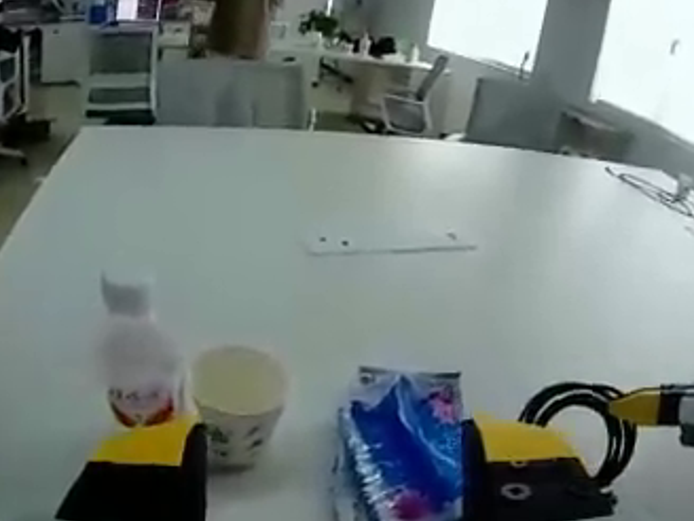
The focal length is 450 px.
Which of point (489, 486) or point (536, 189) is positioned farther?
point (536, 189)

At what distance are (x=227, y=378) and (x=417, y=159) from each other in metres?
0.904

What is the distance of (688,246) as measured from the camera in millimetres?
958

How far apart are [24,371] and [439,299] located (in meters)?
0.501

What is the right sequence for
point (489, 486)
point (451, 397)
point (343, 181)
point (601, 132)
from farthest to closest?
point (601, 132) → point (343, 181) → point (451, 397) → point (489, 486)

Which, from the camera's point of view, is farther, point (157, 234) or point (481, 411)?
point (157, 234)

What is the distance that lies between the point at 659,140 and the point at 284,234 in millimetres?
2703

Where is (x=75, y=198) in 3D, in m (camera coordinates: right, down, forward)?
(-0.460, -0.099, 0.651)

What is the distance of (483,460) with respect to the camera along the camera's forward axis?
9.4cm

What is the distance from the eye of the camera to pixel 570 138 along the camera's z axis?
2283 millimetres

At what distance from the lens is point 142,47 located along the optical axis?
223.6 centimetres

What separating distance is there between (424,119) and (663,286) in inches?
104.67

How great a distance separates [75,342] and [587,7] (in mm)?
3512

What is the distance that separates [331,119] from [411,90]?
102.5 centimetres

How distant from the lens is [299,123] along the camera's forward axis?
129.7 cm

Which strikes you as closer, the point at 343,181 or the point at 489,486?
the point at 489,486

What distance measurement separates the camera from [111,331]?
0.774ft

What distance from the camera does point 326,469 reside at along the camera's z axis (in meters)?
0.342

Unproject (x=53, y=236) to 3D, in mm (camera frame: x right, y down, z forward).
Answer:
(-423, -29, 546)

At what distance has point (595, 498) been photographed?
72 millimetres

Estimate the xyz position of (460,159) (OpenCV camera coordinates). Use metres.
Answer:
(0.314, -0.274, 1.186)

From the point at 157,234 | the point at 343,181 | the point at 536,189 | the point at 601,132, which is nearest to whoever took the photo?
the point at 157,234

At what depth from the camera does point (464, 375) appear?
1.527 ft
